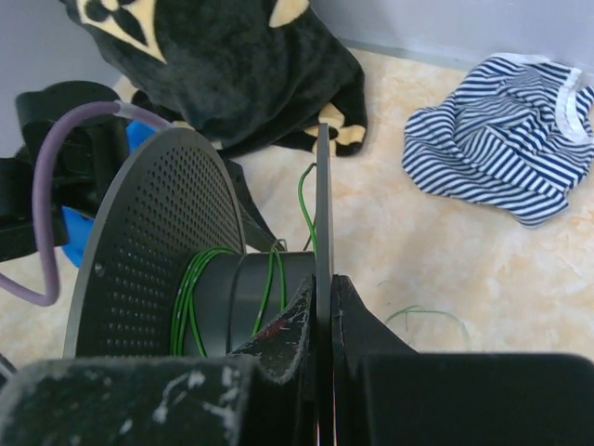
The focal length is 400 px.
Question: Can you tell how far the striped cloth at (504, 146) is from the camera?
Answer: 18.9 inches

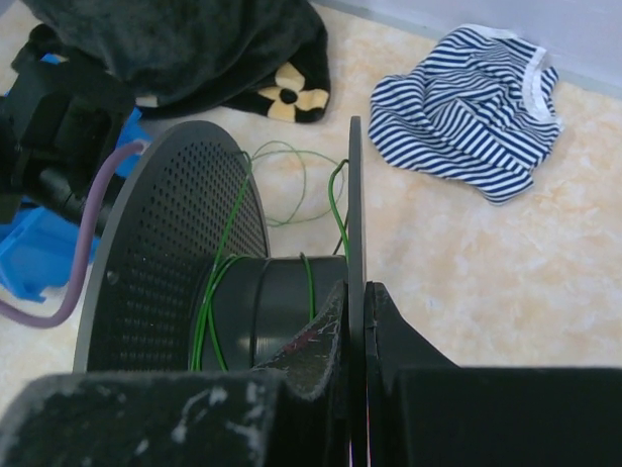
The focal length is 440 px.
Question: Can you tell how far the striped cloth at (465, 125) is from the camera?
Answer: 20.2 inches

